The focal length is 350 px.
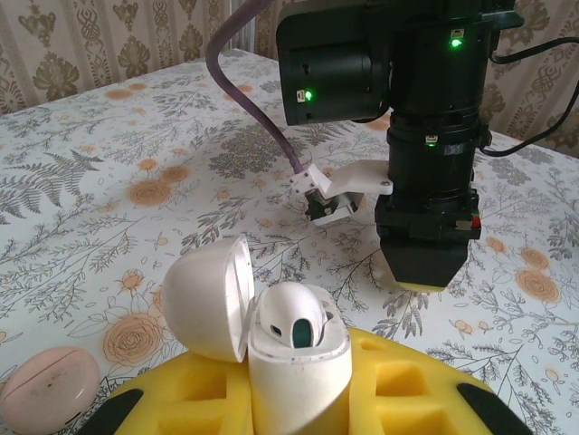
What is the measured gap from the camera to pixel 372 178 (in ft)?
0.853

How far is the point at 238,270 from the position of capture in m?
0.072

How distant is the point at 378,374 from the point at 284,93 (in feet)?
0.571

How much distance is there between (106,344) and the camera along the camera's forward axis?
9.65 inches

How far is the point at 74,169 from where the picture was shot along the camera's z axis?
391mm

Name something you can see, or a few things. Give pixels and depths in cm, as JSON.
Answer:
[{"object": "charging case", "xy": [298, 358], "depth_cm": 6.0}]

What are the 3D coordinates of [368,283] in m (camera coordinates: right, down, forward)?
(0.068, 0.058, 0.315)

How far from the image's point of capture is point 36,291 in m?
0.271

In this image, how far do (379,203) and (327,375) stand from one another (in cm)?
19.4

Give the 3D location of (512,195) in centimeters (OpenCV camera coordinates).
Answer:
(28.4, -2.9, 45.1)

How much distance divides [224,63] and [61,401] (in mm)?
657

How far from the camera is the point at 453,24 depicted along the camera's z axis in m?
0.182

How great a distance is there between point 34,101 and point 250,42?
477 mm

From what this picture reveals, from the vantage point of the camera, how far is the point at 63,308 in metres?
0.263

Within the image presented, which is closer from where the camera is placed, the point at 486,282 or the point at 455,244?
the point at 455,244

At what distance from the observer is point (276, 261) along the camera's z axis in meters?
0.323

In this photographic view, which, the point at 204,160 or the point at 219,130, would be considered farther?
the point at 219,130

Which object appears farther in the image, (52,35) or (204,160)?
(52,35)
